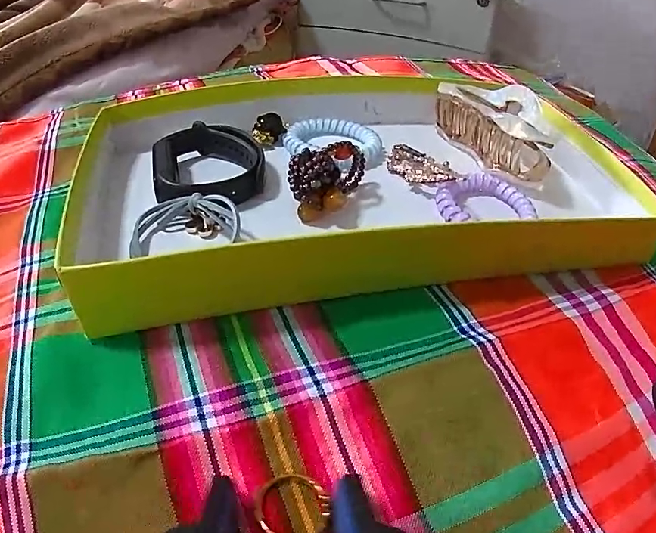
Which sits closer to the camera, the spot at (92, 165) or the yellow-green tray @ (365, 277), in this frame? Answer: The yellow-green tray @ (365, 277).
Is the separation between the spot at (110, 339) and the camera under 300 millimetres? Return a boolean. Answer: True
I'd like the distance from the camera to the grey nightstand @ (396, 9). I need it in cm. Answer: About 80.9 centimetres.
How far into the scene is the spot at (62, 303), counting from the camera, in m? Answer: About 0.164 metres.
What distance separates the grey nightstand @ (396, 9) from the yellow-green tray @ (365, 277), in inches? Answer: About 32.8 inches.
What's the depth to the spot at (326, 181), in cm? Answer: About 19.9 centimetres.
